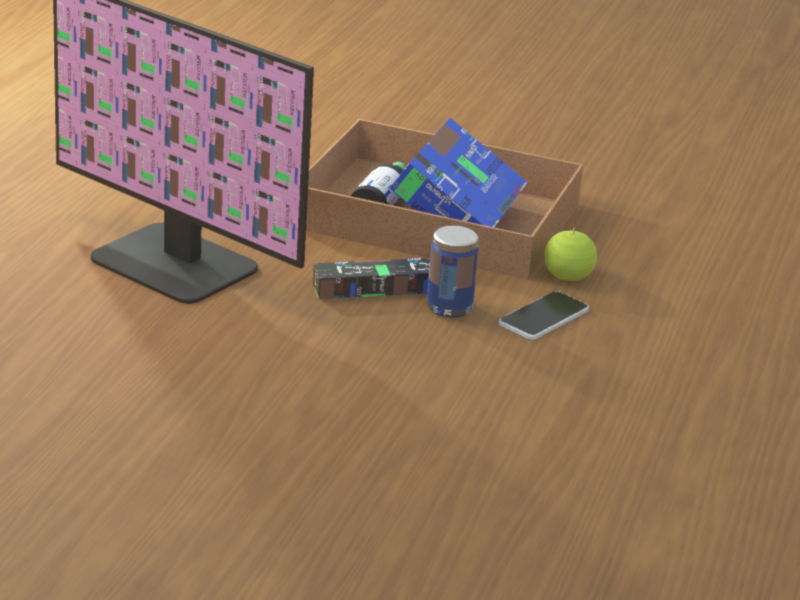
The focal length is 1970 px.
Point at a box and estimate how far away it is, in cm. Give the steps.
Position in the image: (371, 278)
Opposite edges: (312, 281), (428, 275)
Size in the image = √((428 − 312)² + (281 − 275)²) = 116 px
True size ≈ 17.6 cm
Distance from the camera = focal length × true size / size in the image = 1970 × 17.6 / 116 = 298.9 cm
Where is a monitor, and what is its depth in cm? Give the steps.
Position in the image: (184, 141)
Opposite edges: (183, 20), (183, 302)
Size in the image = 302 − 20 = 282 px
True size ≈ 41.5 cm
Distance from the camera = focal length × true size / size in the image = 1970 × 41.5 / 282 = 289.9 cm
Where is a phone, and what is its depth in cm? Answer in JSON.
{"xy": [543, 315], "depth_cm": 295.1}
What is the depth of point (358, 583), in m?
2.35
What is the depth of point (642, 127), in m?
3.63
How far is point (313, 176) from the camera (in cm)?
321.5
